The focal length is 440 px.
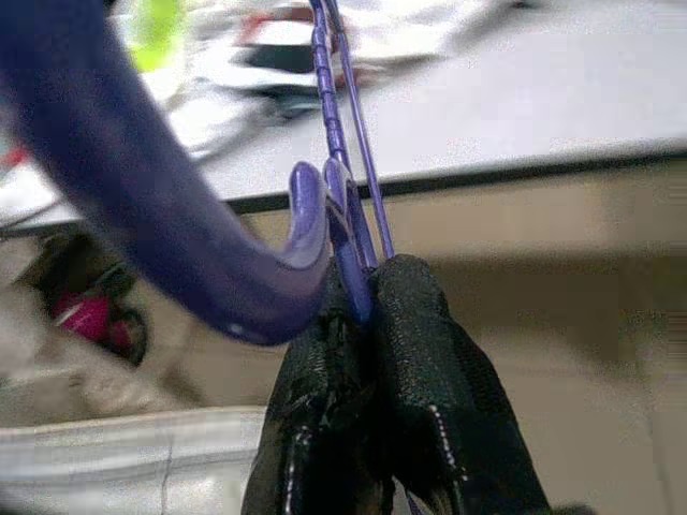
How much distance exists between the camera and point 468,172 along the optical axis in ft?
0.917

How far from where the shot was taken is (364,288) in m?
0.075

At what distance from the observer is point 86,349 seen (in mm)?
821

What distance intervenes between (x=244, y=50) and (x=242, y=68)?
1.6cm

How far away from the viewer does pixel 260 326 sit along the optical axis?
0.199 feet

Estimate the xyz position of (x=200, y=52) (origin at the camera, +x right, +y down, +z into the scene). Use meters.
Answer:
(-0.120, -0.168, 0.363)

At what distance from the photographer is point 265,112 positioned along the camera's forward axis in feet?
1.128

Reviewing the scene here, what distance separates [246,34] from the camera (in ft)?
1.162

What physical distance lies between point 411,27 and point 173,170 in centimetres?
35.7

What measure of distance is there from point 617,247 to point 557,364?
281 millimetres

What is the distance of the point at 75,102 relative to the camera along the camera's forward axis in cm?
4.4

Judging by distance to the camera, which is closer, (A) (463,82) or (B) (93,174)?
(B) (93,174)

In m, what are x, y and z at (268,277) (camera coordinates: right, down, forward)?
(-0.011, 0.004, 0.061)

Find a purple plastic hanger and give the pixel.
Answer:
(162, 216)

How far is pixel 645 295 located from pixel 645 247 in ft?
0.348

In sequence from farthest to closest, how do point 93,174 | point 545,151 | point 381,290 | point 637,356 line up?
point 637,356, point 545,151, point 381,290, point 93,174

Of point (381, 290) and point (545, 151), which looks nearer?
point (381, 290)

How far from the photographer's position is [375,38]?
35.2 centimetres
